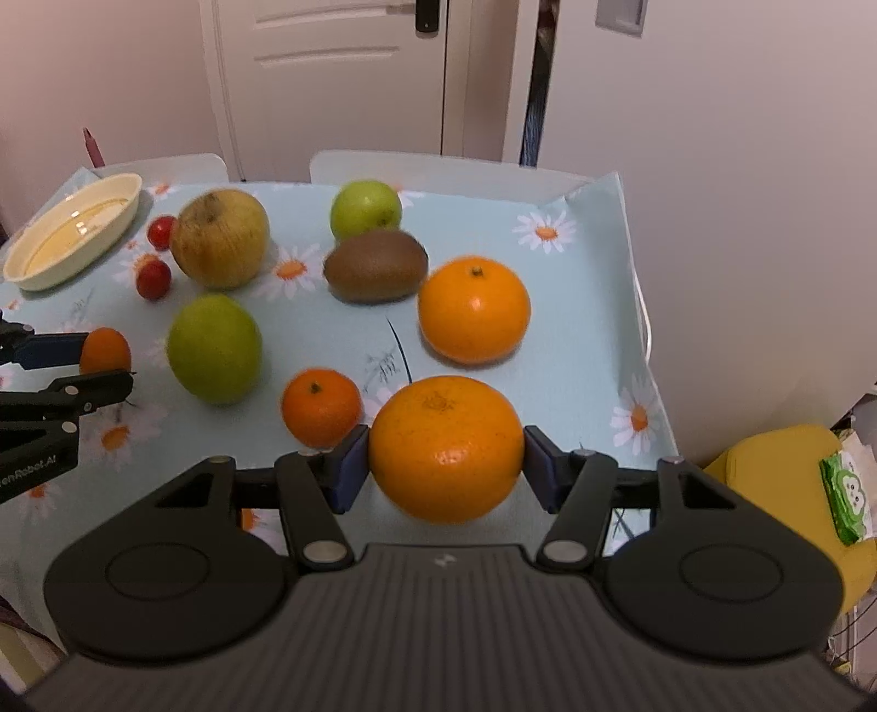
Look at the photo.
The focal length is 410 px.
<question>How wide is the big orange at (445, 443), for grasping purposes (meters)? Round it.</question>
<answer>0.05 meters</answer>
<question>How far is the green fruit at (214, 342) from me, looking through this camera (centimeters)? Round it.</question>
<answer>18 centimeters</answer>
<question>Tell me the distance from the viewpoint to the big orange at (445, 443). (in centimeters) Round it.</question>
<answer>12 centimeters</answer>
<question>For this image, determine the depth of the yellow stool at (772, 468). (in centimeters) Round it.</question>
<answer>51 centimeters</answer>
